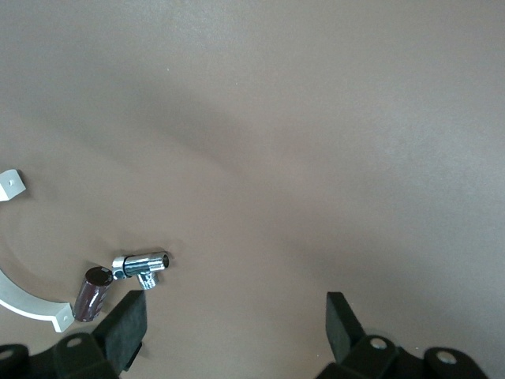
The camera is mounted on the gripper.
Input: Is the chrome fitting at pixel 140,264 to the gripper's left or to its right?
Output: left
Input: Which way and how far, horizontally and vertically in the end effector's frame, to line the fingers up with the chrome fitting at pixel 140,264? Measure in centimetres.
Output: left by 11.3 / down by 2.8
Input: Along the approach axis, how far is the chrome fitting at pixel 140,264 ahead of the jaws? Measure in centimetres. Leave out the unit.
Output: 16.0
